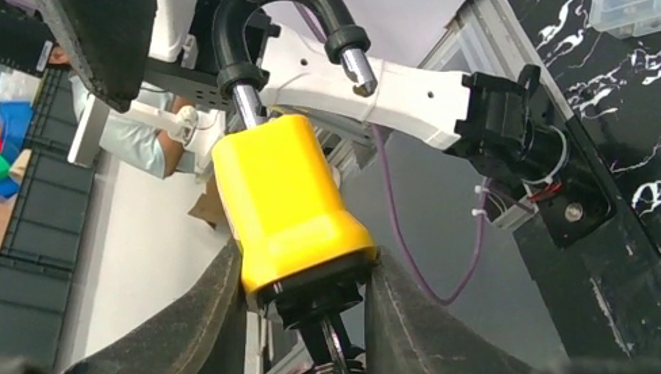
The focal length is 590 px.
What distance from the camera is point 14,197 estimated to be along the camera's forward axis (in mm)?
2427

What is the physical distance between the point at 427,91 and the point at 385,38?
363 millimetres

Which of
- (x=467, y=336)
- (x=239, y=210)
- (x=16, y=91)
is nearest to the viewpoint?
(x=467, y=336)

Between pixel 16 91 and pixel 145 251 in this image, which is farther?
pixel 16 91

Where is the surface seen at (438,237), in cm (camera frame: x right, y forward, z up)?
(13.8, 76.2, -6.5)

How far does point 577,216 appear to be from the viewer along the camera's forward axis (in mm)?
579

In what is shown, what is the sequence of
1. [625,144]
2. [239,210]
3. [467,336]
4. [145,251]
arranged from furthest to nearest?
[145,251] > [625,144] > [239,210] > [467,336]

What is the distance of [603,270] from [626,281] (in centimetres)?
2.7

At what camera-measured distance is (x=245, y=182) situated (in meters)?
0.121

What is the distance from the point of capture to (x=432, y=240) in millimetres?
771

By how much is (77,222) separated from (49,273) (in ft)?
0.939

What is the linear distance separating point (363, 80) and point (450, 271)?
2.001 feet

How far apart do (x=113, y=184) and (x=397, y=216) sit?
221.0 cm

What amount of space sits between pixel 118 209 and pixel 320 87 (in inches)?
93.62

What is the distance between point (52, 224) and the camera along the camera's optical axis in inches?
95.87

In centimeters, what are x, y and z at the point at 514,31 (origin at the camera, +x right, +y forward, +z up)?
(23.4, 75.0, 19.8)

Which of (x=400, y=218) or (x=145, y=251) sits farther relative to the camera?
(x=145, y=251)

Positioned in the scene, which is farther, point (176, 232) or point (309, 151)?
point (176, 232)

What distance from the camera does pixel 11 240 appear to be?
228.8cm

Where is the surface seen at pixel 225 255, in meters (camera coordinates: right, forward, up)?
(-0.023, 0.127, -0.015)

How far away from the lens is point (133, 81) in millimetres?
156

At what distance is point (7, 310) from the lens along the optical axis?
2.108 metres

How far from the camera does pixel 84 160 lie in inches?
39.61
